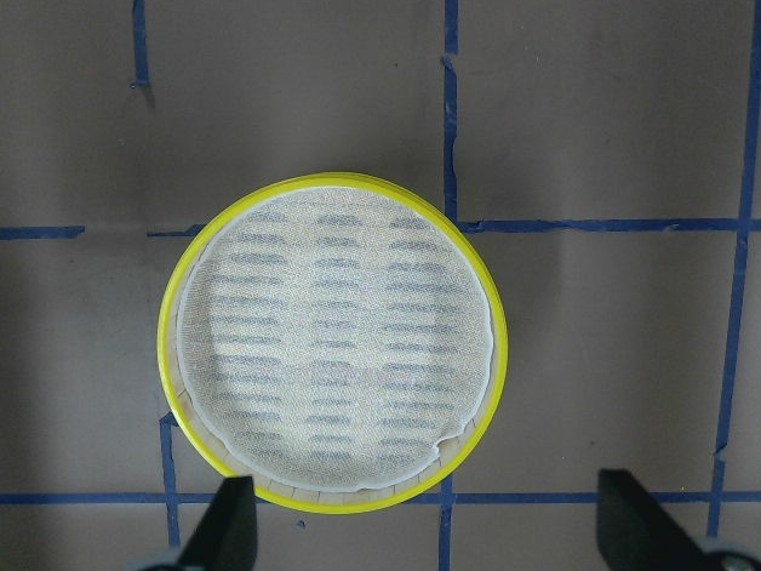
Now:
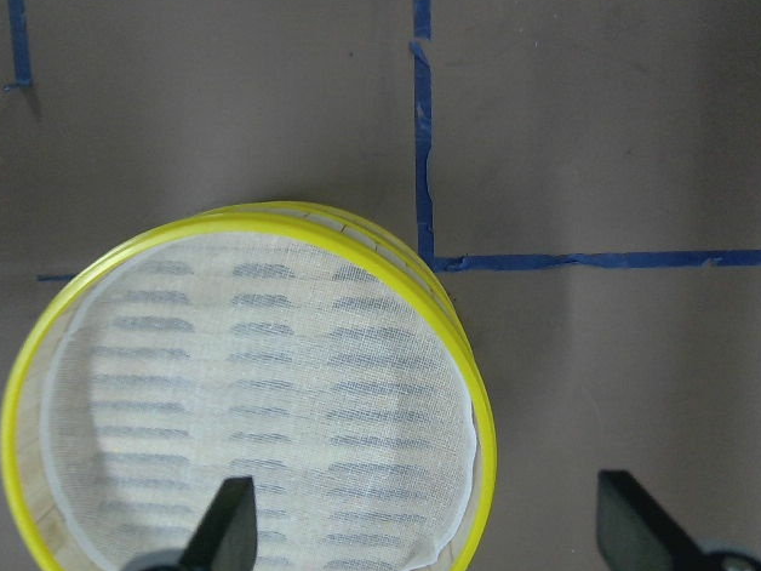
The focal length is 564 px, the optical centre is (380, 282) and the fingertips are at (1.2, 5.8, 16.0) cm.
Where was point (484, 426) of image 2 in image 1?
[500, 332]
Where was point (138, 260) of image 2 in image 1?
[250, 210]
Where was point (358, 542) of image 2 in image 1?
[403, 424]
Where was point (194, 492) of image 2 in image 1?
[283, 385]
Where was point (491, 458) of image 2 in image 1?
[503, 360]
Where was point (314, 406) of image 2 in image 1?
[374, 320]
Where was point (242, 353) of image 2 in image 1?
[323, 280]
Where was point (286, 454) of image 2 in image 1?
[353, 356]
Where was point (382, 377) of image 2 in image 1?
[424, 299]
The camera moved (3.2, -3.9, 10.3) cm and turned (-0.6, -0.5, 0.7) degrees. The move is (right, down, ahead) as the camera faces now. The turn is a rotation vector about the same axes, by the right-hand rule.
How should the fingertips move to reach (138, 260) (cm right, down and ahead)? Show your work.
Same point in image 1: (250, 210)
Lens distortion: small
Without the rotation = (250, 210) rotated by (0.6, 0.5, -0.7) degrees = (254, 206)
Disparity in x = 254 - 138 = 116 px
Pixels from centre = 254 - 380 = -126 px
Depth = (focal length × move right - pixels from centre × move ahead) / disparity = (564 × 3.2 - (-126) × 10.3) / 116 = (1804.8 - (-1297.8)) / 116 = 3102.6 / 116 = 26.7 cm
Right of the camera = (x - centre x) × depth / focal length = (138 - 380) × 26.7 / 564 = -11.5 cm
Down from the camera = (y - centre y) × depth / focal length = (260 - 282) × 26.7 / 564 = -1.0 cm
From the fingertips = (right, down, depth) - fingertips = (-11.5, -1.0, 26.7) - (1.2, 5.8, 16.0) = (-12.7, -6.8, 10.7) cm
Between the fingers? no
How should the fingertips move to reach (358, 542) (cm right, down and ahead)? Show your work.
Same point in image 1: (403, 424)
Lens distortion: small
Without the rotation = (403, 424) rotated by (0.6, 0.5, -0.7) degrees = (410, 417)
Disparity in y = 417 - 542 = -125 px
Pixels from centre = 417 - 282 = 135 px
Depth = (focal length × move down - pixels from centre × move ahead) / disparity = (564 × (-3.9) - 135 × 10.3) / (-125) = (-2199.6 - 1390.5) / (-125) = -3590.1 / (-125) = 28.7 cm
Right of the camera = (x - centre x) × depth / focal length = (358 - 380) × 28.7 / 564 = -1.1 cm
Down from the camera = (y - centre y) × depth / focal length = (542 - 282) × 28.7 / 564 = 13.2 cm
From the fingertips = (right, down, depth) - fingertips = (-1.1, 13.2, 28.7) - (1.2, 5.8, 16.0) = (-2.3, 7.4, 12.7) cm
Between the fingers? no
